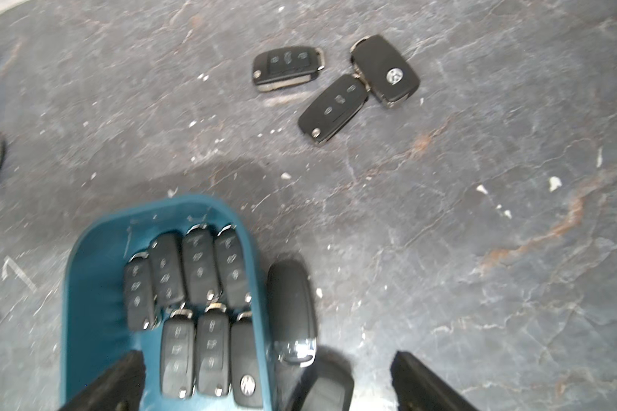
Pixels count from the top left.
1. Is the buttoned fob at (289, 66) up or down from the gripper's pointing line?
It's up.
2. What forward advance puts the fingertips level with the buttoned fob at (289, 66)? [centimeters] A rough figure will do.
22 cm in the pointing direction.
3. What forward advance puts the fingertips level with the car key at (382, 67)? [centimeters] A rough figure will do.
19 cm in the pointing direction.
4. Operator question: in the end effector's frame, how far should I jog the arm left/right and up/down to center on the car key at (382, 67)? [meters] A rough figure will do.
Move 0.10 m to the right and 0.10 m up.
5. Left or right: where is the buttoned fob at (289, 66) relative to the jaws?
I'd say right.
